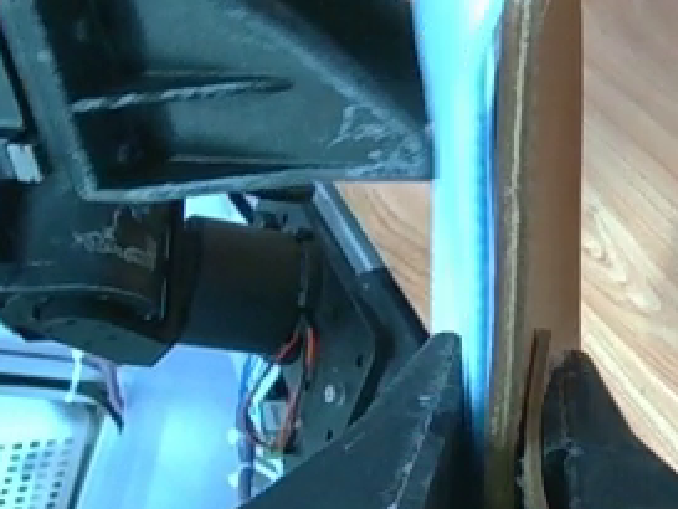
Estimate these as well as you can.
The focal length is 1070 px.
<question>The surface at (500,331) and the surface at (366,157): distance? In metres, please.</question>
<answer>0.129 meters.</answer>
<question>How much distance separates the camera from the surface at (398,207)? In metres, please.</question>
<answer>0.497 meters.</answer>
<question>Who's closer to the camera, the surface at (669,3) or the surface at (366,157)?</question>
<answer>The surface at (366,157).</answer>
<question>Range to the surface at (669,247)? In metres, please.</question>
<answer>0.308 meters.</answer>
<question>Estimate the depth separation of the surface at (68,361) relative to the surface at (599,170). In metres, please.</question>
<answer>0.569 meters.</answer>
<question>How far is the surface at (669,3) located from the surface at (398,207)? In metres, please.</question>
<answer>0.196 meters.</answer>
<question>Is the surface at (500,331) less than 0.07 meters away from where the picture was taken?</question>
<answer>No.</answer>
